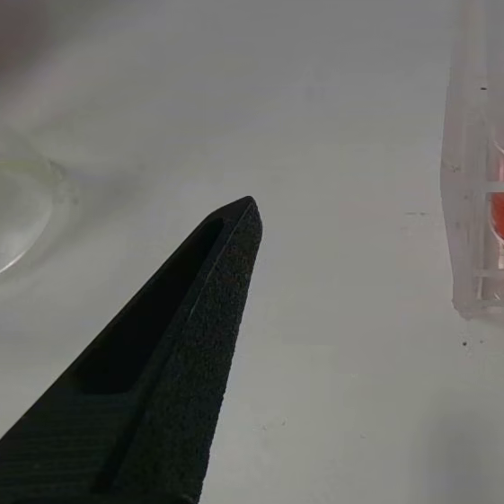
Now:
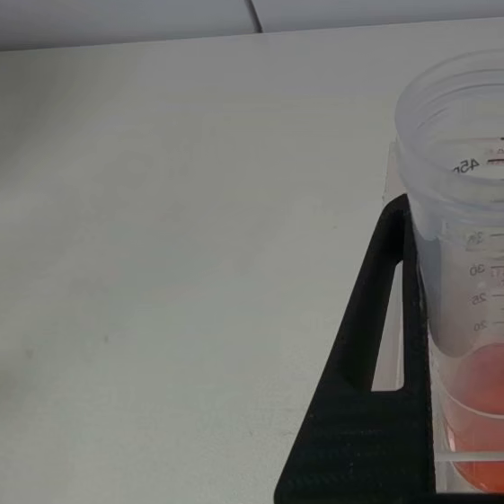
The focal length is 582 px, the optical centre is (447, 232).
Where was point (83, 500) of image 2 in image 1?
hidden
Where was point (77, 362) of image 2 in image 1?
[182, 168]
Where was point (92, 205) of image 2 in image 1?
[172, 48]
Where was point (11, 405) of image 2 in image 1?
[135, 199]
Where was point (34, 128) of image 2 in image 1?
out of view
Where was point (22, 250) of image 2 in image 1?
[119, 85]
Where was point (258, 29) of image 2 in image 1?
out of view
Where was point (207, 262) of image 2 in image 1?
[278, 92]
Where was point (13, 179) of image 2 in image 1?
[98, 28]
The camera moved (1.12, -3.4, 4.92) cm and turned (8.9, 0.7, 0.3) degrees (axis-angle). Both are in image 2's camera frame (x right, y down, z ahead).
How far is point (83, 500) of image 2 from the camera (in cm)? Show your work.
In image 1: hidden, so can't triangulate
Depth ≈ 17.4 cm
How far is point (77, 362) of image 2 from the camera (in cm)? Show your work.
In image 1: (182, 168)
Lens distortion: small
With the camera's turn undone = (182, 168) rotated by (-8.9, -0.7, -0.3) degrees = (175, 260)
Shift in y = 260 - 362 = -102 px
Pixels from centre = 260 - 232 = 28 px
Depth = (focal length * move down - pixels from centre * move ahead) / shift = (582 * (-3.4) - 28 * 4.92) / (-102) = (-1978.8 - 137.76) / (-102) = -2116.56 / (-102) = 20.8 cm
